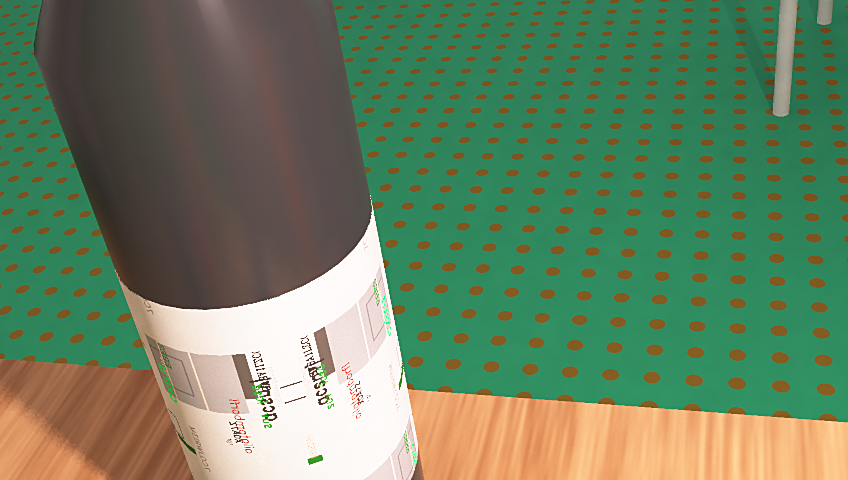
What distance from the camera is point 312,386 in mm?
350

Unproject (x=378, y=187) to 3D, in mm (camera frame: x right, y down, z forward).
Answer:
(-80, -93, 1887)

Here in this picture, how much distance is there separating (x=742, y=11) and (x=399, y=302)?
3.667ft

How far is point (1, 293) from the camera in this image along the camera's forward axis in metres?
1.775

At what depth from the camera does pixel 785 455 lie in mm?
449

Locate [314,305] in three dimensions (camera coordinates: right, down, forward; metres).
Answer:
(-0.034, 0.021, 0.335)

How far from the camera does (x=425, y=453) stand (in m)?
0.476

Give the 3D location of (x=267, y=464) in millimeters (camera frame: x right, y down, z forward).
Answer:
(-53, 77, 365)

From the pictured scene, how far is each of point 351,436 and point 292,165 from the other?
11.0 cm

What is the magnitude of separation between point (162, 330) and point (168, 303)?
0.015m

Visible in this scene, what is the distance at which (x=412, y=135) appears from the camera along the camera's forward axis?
2019 millimetres

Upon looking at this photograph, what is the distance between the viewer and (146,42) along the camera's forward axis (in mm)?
279

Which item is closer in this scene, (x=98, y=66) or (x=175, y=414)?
(x=98, y=66)

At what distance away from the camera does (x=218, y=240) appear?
311mm

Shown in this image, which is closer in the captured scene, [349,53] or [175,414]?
[175,414]

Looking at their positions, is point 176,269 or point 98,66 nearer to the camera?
point 98,66

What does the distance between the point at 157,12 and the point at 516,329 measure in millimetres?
1285

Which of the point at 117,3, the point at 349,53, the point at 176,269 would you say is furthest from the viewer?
the point at 349,53

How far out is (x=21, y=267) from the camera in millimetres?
1830

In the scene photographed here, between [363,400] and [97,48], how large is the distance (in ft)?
0.496

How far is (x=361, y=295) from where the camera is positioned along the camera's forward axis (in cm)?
35.1

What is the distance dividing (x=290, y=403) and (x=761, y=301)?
1.275m

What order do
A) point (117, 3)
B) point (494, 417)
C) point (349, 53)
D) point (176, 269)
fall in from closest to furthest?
point (117, 3) < point (176, 269) < point (494, 417) < point (349, 53)
